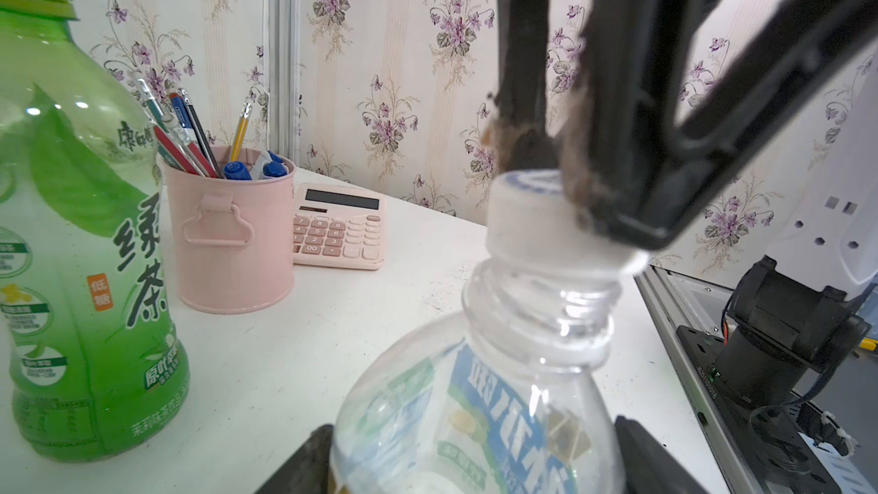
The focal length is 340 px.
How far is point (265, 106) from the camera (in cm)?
65.7
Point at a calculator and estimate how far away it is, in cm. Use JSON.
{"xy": [339, 215], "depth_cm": 46.4}
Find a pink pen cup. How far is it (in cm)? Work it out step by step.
Position in the image: (231, 217)
Edge pixels: (229, 179), (234, 313)
Size in pixels = √((234 − 229)² + (313 − 179)²) = 134 px
True size ≈ 11.1 cm
Depth = focal length × true size ÷ size in pixels = 340 × 11.1 ÷ 134 = 28.2 cm
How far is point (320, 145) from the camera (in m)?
0.71
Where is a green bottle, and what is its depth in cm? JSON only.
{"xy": [99, 367], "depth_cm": 16.6}
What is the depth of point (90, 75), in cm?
13.8
